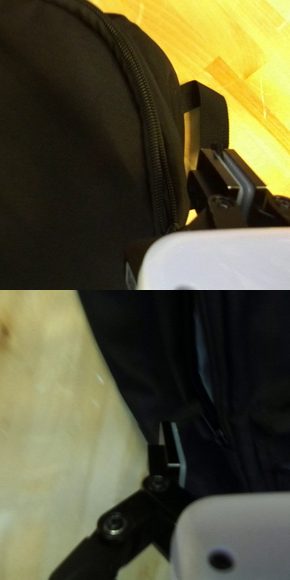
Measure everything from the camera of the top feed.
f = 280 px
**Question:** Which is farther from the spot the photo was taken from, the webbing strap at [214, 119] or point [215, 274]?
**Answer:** The webbing strap at [214, 119].

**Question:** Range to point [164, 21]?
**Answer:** 28.0 centimeters.

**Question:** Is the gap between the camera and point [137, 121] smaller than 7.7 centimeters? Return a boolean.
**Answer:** False

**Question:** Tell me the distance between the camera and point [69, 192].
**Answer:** 18.8 centimeters.

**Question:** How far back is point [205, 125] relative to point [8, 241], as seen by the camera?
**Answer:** 8.8 centimeters.

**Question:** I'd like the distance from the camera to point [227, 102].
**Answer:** 28.3 centimeters.

